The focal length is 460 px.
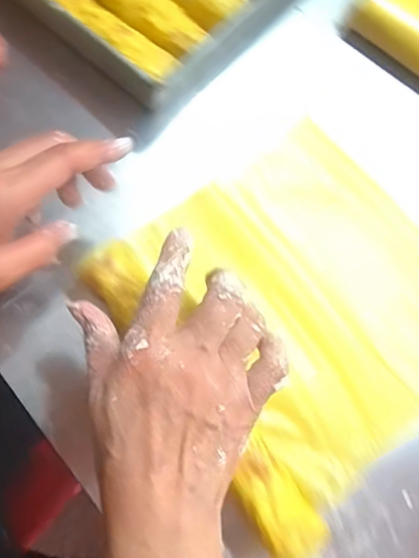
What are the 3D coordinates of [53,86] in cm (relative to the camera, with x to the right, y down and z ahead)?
(-13.0, -16.1, 35.1)

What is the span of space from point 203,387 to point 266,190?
172mm

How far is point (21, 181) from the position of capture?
0.225 metres

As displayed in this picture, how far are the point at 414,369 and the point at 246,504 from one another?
0.144m

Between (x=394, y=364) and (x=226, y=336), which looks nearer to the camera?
(x=226, y=336)

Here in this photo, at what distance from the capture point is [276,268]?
0.366 metres

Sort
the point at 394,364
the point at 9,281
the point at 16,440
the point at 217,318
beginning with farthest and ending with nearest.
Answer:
1. the point at 16,440
2. the point at 394,364
3. the point at 217,318
4. the point at 9,281

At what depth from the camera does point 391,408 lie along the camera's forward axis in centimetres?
34.9

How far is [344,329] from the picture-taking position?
0.365 m

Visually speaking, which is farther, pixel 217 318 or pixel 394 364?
pixel 394 364

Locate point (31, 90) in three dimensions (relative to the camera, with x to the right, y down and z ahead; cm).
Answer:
(-14.7, -15.7, 34.5)

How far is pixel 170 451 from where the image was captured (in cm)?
24.6

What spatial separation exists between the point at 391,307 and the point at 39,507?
48.6 cm

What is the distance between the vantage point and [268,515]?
0.981ft

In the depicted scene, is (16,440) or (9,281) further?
(16,440)

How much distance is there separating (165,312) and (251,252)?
0.406 ft

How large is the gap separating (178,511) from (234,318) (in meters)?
0.095

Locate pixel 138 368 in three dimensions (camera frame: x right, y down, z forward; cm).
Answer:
(-3.9, 4.5, 24.9)

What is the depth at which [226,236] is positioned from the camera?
14.13 inches

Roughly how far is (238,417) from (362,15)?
327mm

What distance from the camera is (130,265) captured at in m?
0.315

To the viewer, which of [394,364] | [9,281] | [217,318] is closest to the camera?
[9,281]

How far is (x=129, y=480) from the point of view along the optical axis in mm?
243
